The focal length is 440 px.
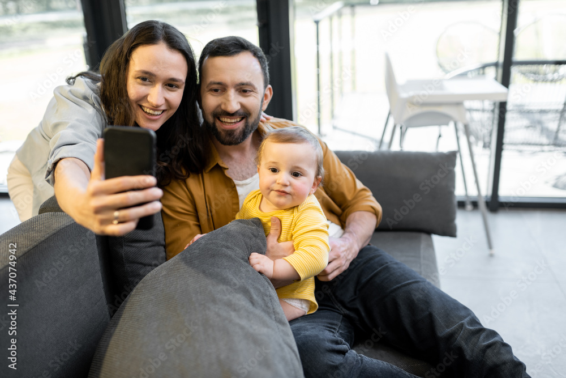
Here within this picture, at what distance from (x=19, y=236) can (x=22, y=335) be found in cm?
23

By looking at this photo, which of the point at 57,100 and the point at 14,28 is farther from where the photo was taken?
the point at 14,28

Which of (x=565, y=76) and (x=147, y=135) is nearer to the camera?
(x=147, y=135)

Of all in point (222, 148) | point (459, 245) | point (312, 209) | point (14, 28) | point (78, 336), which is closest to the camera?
point (78, 336)

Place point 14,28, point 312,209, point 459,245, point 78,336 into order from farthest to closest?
1. point 14,28
2. point 459,245
3. point 312,209
4. point 78,336

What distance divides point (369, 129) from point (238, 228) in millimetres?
2399

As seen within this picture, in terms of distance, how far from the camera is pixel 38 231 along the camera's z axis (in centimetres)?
104

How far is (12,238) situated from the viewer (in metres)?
1.01

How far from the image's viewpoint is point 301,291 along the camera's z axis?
1.33m

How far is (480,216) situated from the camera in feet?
10.2

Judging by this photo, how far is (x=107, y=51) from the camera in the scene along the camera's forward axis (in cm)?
152

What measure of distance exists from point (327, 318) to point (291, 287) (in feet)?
0.51

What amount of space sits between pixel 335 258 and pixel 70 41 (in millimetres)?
2771

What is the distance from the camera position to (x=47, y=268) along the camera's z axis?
101 cm

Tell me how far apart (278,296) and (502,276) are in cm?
164

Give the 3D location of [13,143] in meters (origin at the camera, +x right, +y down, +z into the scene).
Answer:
(-2.28, -0.39, 3.75)

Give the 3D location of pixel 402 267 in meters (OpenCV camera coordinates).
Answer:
(0.40, 0.27, 1.49)

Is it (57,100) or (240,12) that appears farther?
(240,12)

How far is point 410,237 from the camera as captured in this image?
199 centimetres

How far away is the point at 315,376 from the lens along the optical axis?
1.13 m

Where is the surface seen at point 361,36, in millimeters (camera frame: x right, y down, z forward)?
(541, -1050, 3055)

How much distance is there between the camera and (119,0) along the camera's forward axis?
3.00m

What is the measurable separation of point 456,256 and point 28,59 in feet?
11.1
